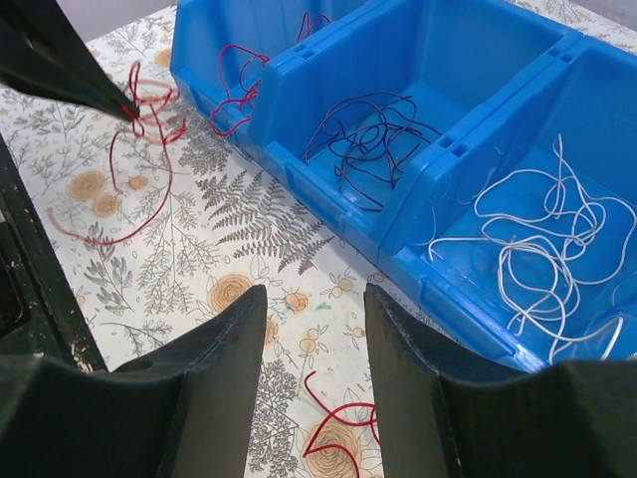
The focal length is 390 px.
> In this image, how far are the gripper's fingertips from the blue bin at pixel (582, 99)? Measure in centimeters.
About 32.2 centimeters.
